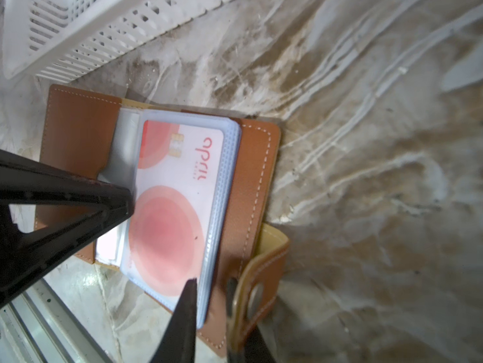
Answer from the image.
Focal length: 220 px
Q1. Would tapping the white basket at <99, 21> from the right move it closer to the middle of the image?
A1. no

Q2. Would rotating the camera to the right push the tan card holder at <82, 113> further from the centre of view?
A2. yes

